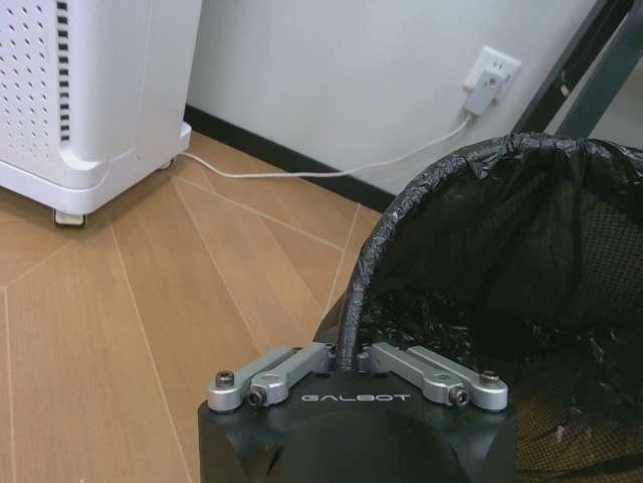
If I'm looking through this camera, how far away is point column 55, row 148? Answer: 50.6 centimetres
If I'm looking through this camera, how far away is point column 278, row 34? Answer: 87.1 centimetres
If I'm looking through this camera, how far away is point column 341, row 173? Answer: 98.3 centimetres
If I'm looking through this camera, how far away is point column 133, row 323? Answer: 53.2 centimetres
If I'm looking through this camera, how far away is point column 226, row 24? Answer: 88.4 centimetres
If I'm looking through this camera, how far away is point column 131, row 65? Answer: 52.5 centimetres
